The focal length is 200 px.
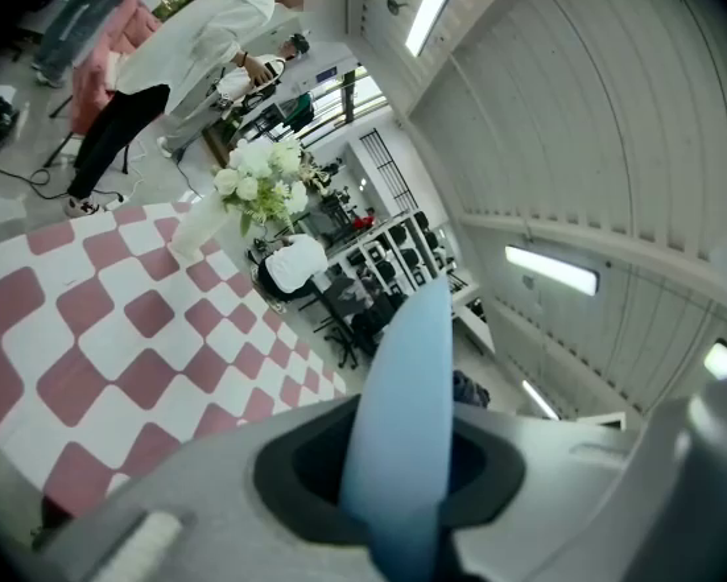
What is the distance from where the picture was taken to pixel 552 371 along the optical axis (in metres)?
2.406

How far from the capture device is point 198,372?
284mm

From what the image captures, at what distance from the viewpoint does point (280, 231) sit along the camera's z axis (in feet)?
9.305

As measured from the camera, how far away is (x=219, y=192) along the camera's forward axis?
0.270m

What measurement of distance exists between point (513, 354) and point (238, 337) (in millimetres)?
4923

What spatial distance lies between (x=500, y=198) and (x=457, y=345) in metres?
3.705

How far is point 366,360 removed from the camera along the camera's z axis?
9.777ft

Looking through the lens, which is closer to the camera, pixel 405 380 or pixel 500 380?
pixel 405 380

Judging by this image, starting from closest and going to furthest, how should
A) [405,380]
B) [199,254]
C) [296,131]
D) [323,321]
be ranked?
[405,380]
[199,254]
[323,321]
[296,131]

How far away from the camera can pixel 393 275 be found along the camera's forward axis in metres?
2.962

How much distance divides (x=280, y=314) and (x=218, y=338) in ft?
5.258

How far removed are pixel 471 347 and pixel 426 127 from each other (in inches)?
187.52

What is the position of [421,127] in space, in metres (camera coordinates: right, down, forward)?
(0.847, -2.539, 2.511)

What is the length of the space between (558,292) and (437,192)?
237.5 centimetres

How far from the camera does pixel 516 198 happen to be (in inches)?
71.23

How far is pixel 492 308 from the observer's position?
3.438m

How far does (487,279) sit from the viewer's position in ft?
11.340

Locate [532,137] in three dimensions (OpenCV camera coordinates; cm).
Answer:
(145.2, -138.2, 115.1)

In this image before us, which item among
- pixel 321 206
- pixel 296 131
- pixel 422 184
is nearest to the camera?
pixel 296 131

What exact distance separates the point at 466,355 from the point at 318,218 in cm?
447.9

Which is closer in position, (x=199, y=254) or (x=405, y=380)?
(x=405, y=380)

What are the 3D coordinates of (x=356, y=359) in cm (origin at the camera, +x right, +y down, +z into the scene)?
(-10.1, 99.1, 278.1)

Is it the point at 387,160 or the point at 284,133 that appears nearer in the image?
the point at 284,133
